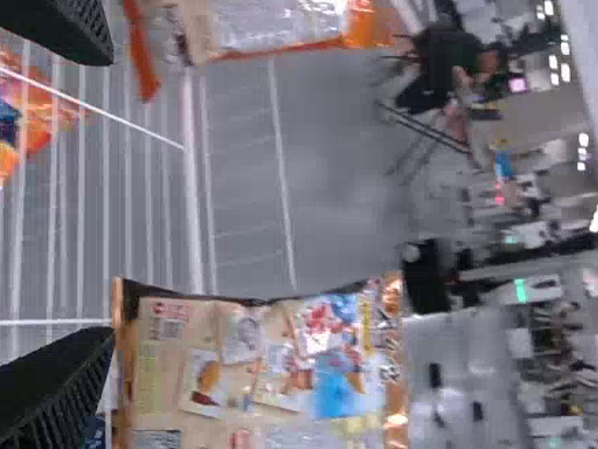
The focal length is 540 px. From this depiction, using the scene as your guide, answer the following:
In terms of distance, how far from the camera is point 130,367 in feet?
1.230

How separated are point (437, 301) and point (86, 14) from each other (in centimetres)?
409.0

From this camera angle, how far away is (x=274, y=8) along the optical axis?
43.7 centimetres

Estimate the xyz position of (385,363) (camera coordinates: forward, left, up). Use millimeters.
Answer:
(376, -60, -96)

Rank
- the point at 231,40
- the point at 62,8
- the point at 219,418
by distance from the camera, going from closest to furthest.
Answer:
the point at 62,8 → the point at 219,418 → the point at 231,40

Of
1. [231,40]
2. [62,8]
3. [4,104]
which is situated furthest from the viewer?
[4,104]

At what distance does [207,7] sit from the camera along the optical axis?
1.413 ft

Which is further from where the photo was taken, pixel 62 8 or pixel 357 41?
pixel 357 41

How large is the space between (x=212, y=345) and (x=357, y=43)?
288 millimetres

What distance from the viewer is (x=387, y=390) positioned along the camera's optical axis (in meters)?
0.374

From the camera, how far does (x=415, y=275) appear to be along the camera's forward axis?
159.37 inches

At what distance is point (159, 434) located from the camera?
0.358 meters

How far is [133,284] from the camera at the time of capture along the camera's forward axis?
39.7 cm

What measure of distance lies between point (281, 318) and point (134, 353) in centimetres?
10.3

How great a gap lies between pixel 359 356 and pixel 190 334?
0.113m

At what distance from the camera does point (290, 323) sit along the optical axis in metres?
0.362

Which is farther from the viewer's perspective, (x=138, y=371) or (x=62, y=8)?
(x=138, y=371)

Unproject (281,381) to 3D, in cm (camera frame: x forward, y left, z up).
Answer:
(35.3, 1.1, -10.0)

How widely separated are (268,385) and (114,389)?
0.382 feet

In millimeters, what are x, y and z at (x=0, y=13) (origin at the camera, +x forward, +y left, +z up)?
(126, 70, 50)

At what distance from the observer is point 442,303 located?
4.030 m

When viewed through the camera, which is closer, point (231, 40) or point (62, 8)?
point (62, 8)

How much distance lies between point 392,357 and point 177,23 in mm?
309
